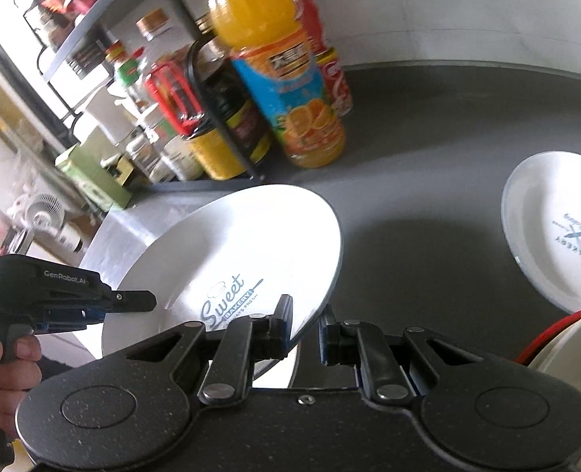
Of the surface at column 104, row 45 and the surface at column 98, row 333, the camera is closer to the surface at column 98, row 333.
Ranking the surface at column 362, row 417 and the surface at column 293, row 93 by depth, the farther comes out as the surface at column 293, row 93.
The surface at column 484, row 97 lies at roughly 307 mm from the camera.
The estimated depth of the surface at column 122, row 262 from the camera is 423 mm.
Seen from the camera, the surface at column 497, row 282 lies at a depth of 194 mm.
